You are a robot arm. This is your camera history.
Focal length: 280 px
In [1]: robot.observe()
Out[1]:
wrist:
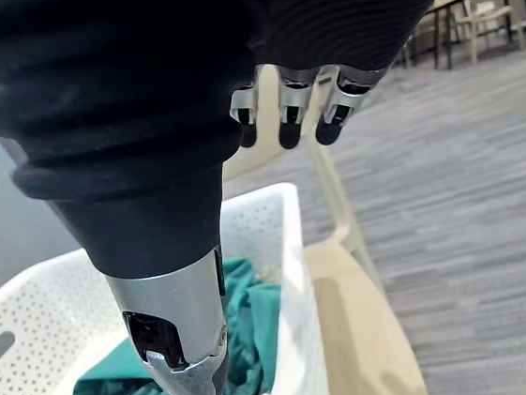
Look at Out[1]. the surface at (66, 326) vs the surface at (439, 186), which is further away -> surface at (439, 186)
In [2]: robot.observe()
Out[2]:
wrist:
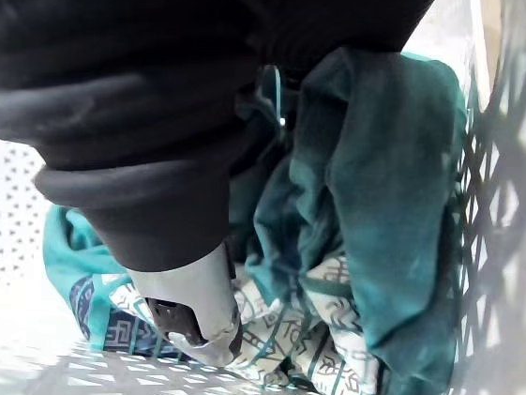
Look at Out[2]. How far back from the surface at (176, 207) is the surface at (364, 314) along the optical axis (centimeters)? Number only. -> 3.0
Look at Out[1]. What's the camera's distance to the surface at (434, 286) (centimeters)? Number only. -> 74.8
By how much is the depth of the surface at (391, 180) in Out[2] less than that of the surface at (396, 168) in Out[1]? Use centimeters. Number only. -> 142.2
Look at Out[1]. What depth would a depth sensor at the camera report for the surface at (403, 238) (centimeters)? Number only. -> 99.4
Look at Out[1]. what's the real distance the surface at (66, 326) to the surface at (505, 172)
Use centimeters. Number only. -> 142.3
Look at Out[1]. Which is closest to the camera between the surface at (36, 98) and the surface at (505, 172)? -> surface at (36, 98)
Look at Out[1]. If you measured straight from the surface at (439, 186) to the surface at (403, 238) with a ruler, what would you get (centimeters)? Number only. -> 37.0
